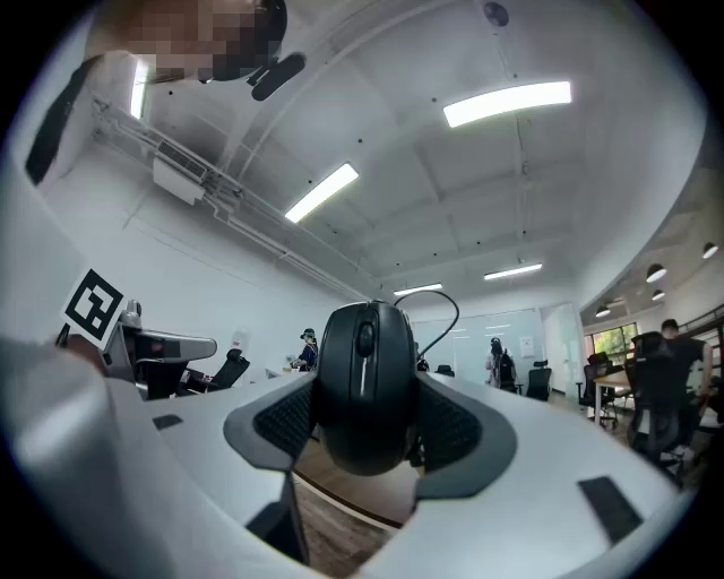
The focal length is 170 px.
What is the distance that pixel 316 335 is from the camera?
11.823 ft

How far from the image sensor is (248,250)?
2.709 m

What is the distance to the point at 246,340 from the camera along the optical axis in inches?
94.02

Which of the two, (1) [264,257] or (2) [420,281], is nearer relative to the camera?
(1) [264,257]

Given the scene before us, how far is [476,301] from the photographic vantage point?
395.7 centimetres

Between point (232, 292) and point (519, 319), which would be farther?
point (519, 319)

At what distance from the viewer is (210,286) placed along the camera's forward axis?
2127 millimetres

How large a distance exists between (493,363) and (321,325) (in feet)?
11.182

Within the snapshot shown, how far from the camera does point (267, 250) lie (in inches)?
118.37

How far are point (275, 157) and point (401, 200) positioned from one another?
2.166 m

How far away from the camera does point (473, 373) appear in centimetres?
337.4

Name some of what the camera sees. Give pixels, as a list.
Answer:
- black mouse [364, 379]

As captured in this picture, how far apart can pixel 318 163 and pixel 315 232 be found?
167.2 cm

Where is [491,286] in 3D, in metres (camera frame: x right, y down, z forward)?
(3.221, -0.090, 3.833)

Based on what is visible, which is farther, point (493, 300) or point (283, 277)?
point (493, 300)

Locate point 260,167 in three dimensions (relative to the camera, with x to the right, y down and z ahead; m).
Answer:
(-1.694, -1.963, 2.134)

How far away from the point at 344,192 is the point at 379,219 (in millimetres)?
895

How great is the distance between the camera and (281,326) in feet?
9.739
